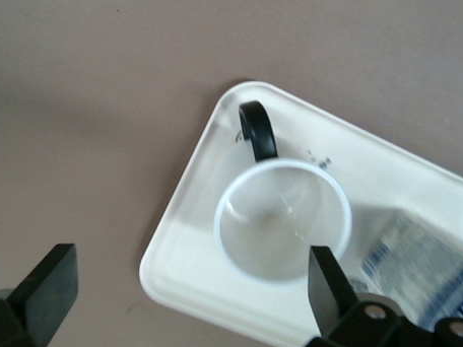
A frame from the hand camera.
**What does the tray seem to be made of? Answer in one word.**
Plastic

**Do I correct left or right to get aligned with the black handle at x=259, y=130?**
Right.

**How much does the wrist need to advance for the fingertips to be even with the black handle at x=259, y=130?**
The black handle at x=259, y=130: 0.103 m.

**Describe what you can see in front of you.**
A white mug with a black handle sits on a white tray beside a clear packet with blue markings, on a plain brownish-grey surface, with two black gripper fingers at the bottom edge.

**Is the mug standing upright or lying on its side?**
The mug is standing upright.

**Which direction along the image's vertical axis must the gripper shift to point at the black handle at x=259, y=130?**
Up.

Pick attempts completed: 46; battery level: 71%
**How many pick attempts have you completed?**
I have completed 46 pick attempts.

